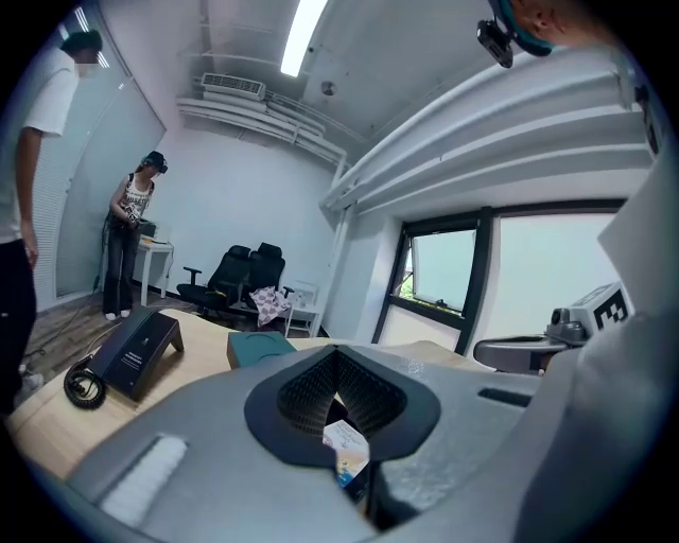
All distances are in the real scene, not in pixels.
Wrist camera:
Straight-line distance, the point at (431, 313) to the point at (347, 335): 0.97 metres.
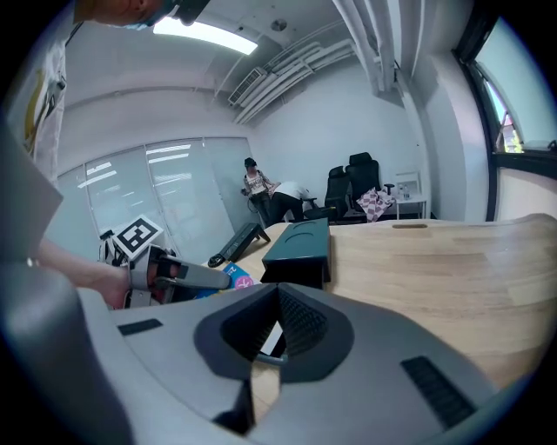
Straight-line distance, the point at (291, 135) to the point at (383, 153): 1.73 metres.
